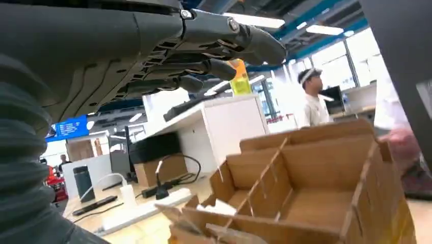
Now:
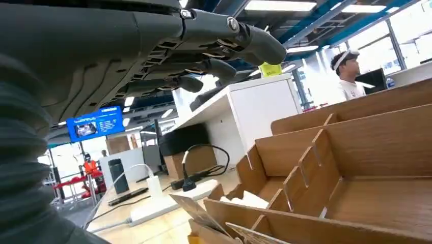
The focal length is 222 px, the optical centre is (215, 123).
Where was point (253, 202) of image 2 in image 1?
[223, 209]
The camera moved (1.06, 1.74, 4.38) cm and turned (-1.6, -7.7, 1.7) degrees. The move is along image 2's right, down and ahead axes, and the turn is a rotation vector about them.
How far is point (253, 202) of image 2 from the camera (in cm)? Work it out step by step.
In image 1: (223, 209)
Lens distortion: small
Without the rotation = (223, 209) rotated by (1.6, 7.7, -1.7) degrees = (255, 202)
Parallax in x = 255 - 253 = 2 px, too small to triangulate
Depth by eye ≈ 21.4 cm
